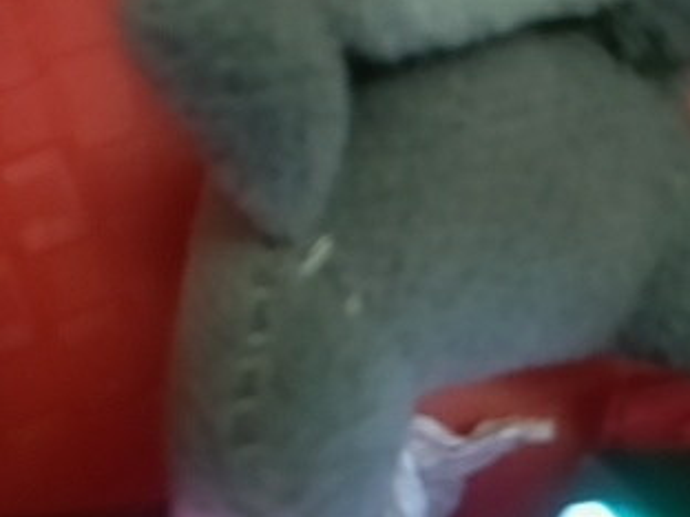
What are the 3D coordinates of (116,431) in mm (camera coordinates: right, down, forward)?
(-24, 18, 75)

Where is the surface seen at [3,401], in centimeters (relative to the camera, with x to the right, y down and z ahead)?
(-3.5, 1.4, 7.4)

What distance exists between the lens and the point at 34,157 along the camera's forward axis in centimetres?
7.5

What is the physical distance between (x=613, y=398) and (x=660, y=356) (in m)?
0.025

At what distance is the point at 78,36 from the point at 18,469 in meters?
0.045

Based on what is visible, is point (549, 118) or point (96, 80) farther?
point (96, 80)

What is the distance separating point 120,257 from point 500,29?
0.045 m

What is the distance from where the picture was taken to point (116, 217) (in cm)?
7.6

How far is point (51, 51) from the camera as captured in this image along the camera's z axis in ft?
0.249

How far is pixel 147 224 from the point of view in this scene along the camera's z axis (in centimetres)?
7.6

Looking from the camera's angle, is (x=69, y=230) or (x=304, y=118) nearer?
(x=304, y=118)

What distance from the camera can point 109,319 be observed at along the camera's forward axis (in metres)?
0.076

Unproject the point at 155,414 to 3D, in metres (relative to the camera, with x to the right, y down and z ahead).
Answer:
(-0.020, 0.016, 0.076)

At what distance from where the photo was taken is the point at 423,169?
0.049m

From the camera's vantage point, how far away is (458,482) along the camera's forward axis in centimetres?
7.7

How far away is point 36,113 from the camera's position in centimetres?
7.6

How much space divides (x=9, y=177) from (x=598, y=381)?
2.60 inches

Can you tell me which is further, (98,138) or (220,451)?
(98,138)

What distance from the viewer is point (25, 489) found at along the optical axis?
0.244 feet

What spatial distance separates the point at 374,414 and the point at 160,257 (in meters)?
0.035
